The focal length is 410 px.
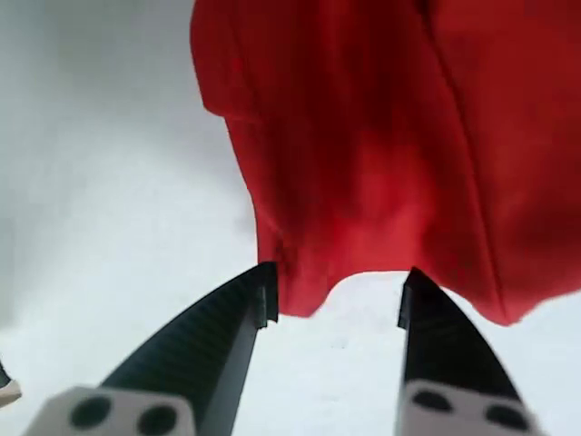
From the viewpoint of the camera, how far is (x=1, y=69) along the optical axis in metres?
0.134

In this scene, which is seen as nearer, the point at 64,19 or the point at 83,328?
the point at 64,19

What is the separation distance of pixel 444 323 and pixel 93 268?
14.0 cm

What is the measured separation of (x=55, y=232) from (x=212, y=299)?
92 mm

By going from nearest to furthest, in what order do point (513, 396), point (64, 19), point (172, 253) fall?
point (513, 396) < point (64, 19) < point (172, 253)

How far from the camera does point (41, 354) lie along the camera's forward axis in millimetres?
206

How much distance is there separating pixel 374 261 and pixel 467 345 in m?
0.053

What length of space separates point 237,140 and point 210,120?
0.039 feet

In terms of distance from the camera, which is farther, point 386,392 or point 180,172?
point 386,392

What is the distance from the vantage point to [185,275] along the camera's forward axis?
165mm

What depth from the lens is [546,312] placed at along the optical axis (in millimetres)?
146

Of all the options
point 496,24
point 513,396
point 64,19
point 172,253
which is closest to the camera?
point 513,396

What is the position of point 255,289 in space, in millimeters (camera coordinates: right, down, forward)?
(-13, 21, 118)

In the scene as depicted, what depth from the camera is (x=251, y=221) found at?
148 mm

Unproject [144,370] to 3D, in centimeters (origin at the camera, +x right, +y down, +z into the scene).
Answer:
(-3.2, 3.1, 8.5)

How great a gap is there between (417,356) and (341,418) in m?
0.122

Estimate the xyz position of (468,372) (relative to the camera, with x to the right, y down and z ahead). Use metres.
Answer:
(0.034, 0.031, 0.083)

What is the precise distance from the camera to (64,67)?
0.427 ft

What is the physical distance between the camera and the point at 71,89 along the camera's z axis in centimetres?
13.4

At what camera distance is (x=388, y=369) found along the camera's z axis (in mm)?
172

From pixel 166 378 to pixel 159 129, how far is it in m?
0.084

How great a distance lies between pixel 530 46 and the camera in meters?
0.105

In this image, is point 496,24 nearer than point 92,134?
Yes
